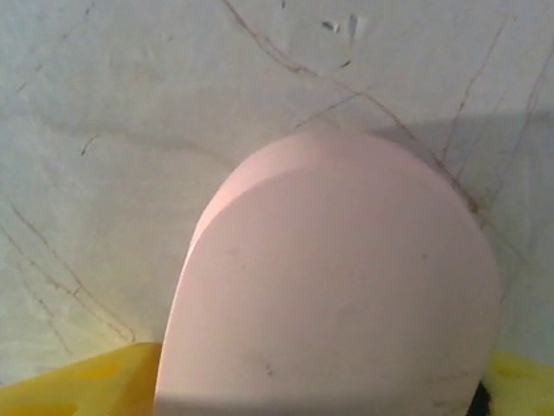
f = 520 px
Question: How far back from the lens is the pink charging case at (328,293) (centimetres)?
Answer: 6.7

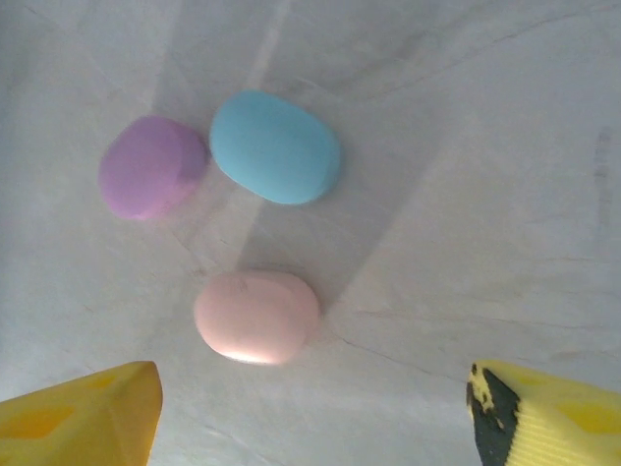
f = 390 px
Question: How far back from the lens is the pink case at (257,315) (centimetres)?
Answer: 17.3

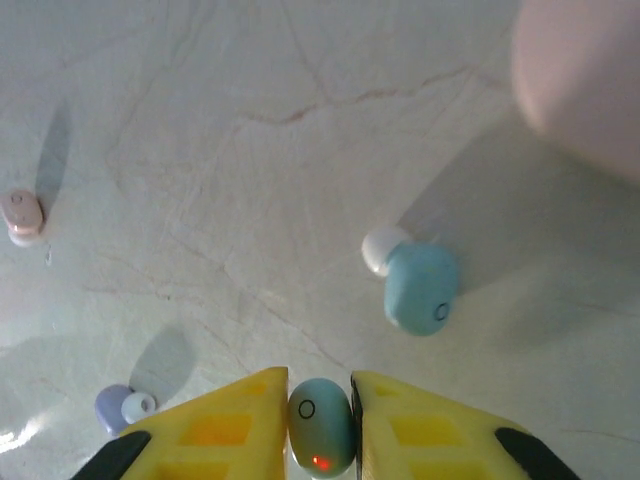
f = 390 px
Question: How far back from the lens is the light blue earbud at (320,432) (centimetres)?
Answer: 7.9

